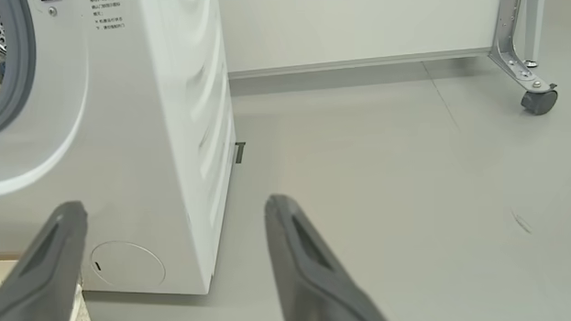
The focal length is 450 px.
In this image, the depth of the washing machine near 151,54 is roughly 43.2 cm.
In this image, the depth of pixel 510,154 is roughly 94.8 cm.
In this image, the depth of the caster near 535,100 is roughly 103.4 cm.
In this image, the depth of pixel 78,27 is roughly 42.3 cm.
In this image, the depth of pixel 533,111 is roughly 105.0 cm.
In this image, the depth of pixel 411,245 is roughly 76.6 cm.
